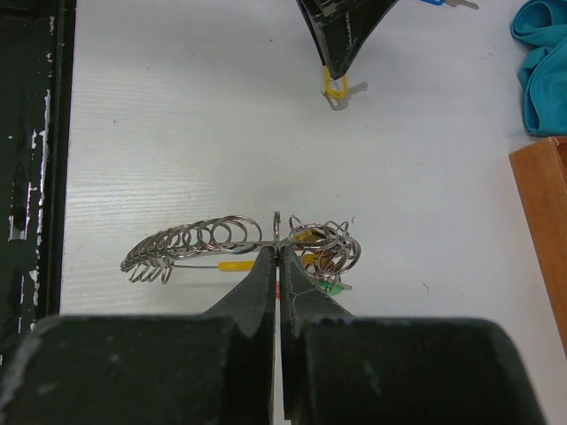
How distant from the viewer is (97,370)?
1.20 inches

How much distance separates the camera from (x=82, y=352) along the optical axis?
0.03 meters

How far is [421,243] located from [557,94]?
26.2cm

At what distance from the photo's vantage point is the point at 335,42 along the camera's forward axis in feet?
0.91

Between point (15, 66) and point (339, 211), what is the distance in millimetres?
292

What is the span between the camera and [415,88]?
377mm

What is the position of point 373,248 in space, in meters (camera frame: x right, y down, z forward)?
(0.083, 0.032, 0.319)

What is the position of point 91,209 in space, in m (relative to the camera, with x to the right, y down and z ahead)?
(-0.148, -0.003, 0.265)

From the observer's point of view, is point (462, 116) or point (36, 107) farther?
point (462, 116)

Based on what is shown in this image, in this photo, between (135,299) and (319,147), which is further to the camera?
(319,147)

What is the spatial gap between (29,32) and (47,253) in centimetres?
18.5

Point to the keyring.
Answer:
(226, 235)

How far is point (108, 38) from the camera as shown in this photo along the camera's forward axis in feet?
0.98

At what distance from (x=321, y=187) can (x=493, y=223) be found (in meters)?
0.20

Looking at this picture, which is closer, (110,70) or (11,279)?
(11,279)

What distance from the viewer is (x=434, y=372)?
0.03 metres

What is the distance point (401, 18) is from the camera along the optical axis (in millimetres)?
396

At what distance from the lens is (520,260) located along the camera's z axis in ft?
1.19
